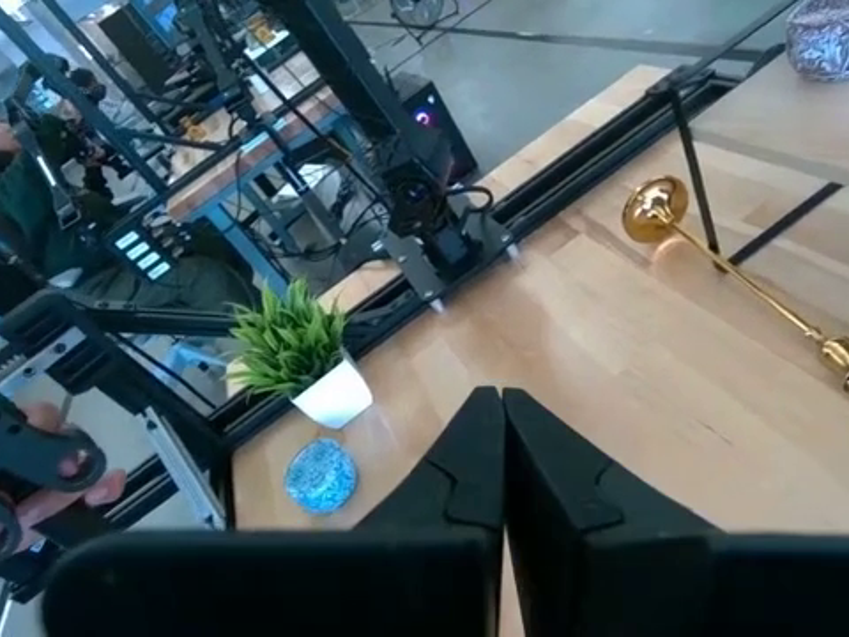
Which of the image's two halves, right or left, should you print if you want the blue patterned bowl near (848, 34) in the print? Right
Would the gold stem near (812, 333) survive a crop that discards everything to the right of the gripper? No
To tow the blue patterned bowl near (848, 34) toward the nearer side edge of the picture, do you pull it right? Yes
